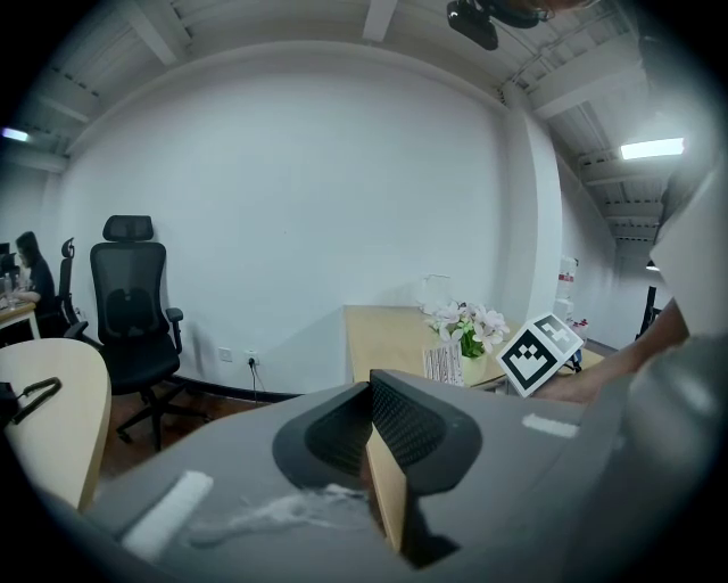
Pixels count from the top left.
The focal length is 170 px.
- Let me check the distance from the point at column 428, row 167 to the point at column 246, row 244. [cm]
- about 118.0 centimeters
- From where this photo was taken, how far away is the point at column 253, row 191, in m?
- about 0.783 meters
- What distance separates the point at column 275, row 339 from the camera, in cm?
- about 94.2 centimeters
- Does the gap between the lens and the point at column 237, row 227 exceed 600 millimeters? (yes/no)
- yes
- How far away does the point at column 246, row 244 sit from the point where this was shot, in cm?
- about 82.7 centimeters
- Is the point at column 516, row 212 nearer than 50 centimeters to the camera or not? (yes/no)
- no
